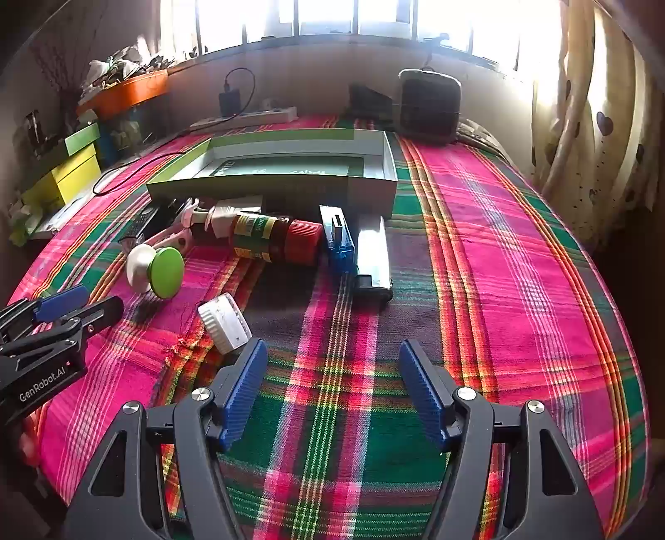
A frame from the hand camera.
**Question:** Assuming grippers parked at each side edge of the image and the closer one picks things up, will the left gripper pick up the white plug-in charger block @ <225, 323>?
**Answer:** yes

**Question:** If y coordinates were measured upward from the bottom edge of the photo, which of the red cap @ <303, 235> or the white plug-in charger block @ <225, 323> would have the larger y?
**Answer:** the red cap

